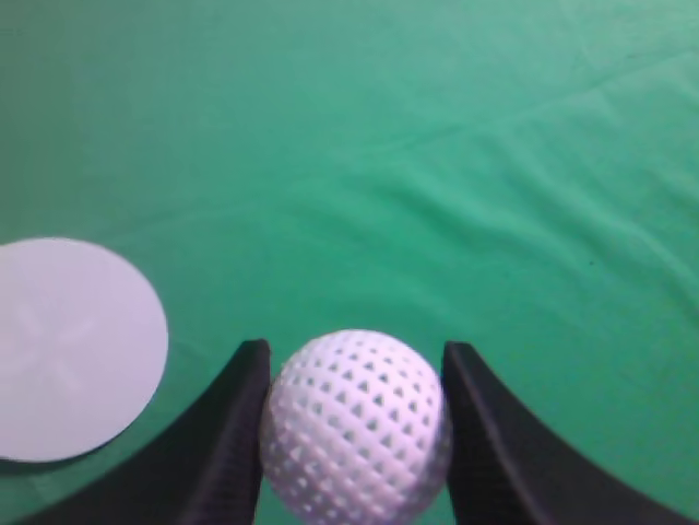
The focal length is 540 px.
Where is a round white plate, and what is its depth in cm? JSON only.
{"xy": [71, 348], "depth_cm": 28.9}
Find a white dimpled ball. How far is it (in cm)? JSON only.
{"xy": [355, 423], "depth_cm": 8.8}
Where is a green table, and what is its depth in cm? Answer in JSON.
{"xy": [437, 164], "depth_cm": 32.9}
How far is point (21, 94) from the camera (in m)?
0.31
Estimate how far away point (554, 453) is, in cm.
7.7
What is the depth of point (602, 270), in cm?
33.4
